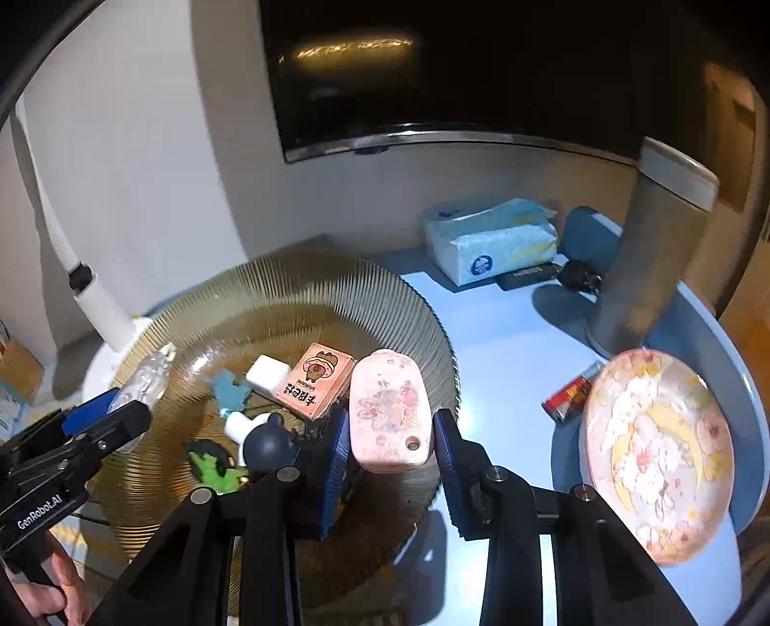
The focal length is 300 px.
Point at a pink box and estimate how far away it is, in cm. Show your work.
Pixel: (315, 381)
Edges: (290, 411), (341, 351)
Span in pixels = √((341 - 290)² + (411 - 351)²) = 79 px
Real span ≈ 5.9 cm
Depth = focal length · real span / span in pixels = 300 · 5.9 / 79 = 22.4 cm
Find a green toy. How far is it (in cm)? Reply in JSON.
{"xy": [214, 470], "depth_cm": 15.4}
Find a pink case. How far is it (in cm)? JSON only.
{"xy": [389, 414], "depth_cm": 12.4}
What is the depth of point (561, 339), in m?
0.25
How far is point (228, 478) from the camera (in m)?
0.15
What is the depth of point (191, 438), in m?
0.20
